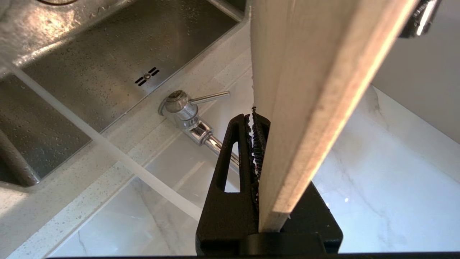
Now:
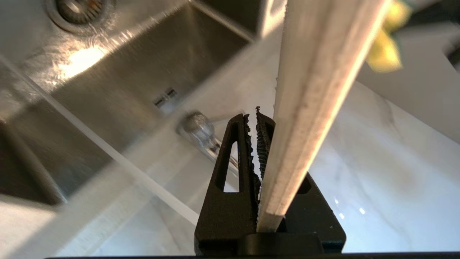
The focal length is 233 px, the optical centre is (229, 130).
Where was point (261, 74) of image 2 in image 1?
[249, 56]
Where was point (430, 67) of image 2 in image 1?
[417, 53]
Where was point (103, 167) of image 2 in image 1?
[80, 148]
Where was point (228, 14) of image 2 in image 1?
out of view
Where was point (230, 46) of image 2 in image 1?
[217, 25]
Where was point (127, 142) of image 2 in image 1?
[107, 122]
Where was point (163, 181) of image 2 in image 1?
[145, 163]
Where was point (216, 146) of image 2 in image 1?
[200, 128]
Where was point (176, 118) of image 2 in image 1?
[159, 98]
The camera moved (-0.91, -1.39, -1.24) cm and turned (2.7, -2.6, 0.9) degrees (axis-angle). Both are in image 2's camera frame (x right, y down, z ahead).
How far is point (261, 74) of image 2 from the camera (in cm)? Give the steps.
In image 1: (249, 56)
Lens distortion: small
Corrected for the turn = (249, 56) rotated by (-2.7, 2.6, -0.9) degrees = (258, 67)
Parallax in y = 67 - 74 = -7 px, too small to triangulate
Depth ≈ 61.5 cm
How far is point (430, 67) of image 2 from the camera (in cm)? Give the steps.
In image 1: (417, 53)
Lens distortion: too large to triangulate
Depth ≈ 48.0 cm
